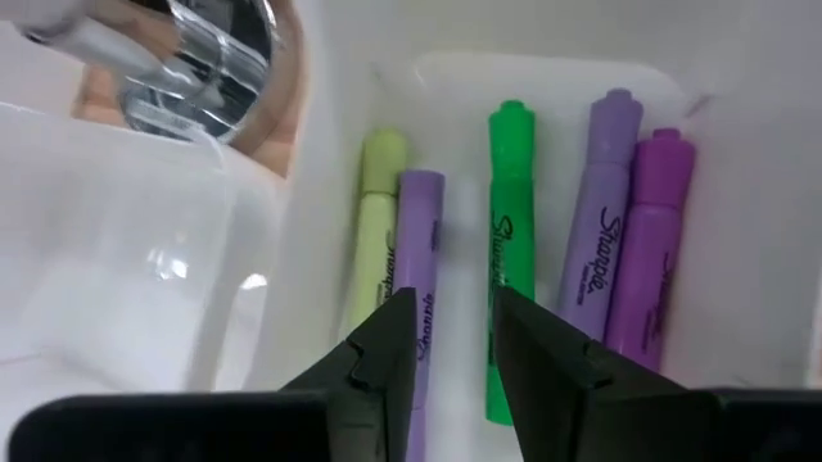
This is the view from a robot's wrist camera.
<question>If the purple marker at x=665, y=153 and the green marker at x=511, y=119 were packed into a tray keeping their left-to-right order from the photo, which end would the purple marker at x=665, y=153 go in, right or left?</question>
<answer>Right</answer>
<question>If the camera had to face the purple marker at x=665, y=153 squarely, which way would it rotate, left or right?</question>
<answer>Right</answer>
